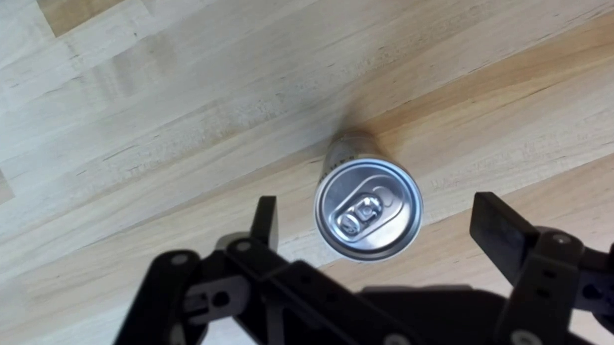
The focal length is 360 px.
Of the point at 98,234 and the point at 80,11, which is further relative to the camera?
the point at 98,234

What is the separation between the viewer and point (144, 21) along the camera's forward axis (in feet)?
0.983

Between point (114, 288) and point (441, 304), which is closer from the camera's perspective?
point (441, 304)

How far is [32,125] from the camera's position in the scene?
325 mm

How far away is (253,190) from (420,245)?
0.500 feet

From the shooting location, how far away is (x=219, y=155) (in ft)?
1.034

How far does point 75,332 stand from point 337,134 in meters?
0.324

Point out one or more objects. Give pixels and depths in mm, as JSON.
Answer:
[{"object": "upright red bull can", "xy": [367, 210], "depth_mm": 189}]

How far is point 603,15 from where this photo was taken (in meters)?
0.271

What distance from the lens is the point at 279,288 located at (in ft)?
0.296

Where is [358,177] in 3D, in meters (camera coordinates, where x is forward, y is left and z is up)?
(0.185, -0.026, -0.002)

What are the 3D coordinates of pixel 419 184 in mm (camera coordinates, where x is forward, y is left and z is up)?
(306, -94, -10)

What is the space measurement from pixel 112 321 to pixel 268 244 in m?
0.313

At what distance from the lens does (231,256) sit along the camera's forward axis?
0.112m

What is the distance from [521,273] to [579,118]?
0.841 ft

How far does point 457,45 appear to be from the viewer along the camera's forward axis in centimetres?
28.3

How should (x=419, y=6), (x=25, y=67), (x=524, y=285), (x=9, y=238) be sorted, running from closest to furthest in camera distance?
(x=524, y=285), (x=419, y=6), (x=25, y=67), (x=9, y=238)

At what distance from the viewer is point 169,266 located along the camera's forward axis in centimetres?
10.4
